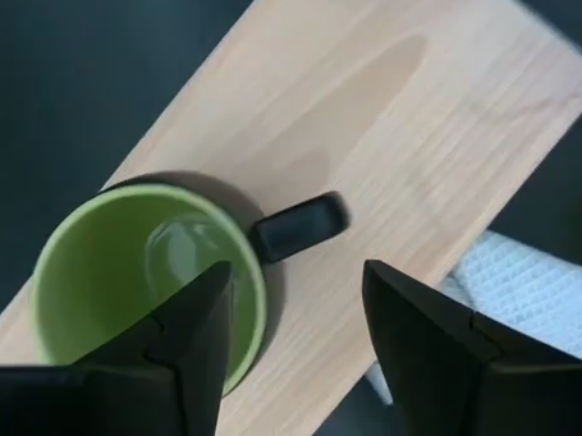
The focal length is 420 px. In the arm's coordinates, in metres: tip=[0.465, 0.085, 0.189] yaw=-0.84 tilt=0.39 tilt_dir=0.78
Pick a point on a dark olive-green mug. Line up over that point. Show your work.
Dark olive-green mug: at (151, 289)
Going straight down, the gripper lands at: (292, 265)
Gap right in the picture ≈ -0.082 m
Gap up in the picture ≈ -0.022 m
Picture right, in the arm's axes = (cos(yaw), sin(yaw)) = (cos(-0.84), sin(-0.84)) = (0.667, -0.745)
Picture up, in the arm's axes = (-sin(yaw), cos(yaw)) = (0.745, 0.667)
Move = gap right × picture right + gap up × picture up = -0.082 × (0.667, -0.745) + (-0.022) × (0.745, 0.667) = (-0.071, 0.046) m
New position = tip + move = (0.465, 0.085) + (-0.071, 0.046) = (0.394, 0.131) m
Length of the move = √((-0.071)² + 0.046²) = 0.085 m
Lined up before the move (within 0.02 m)? 0.085 ≥ 0.02, so no
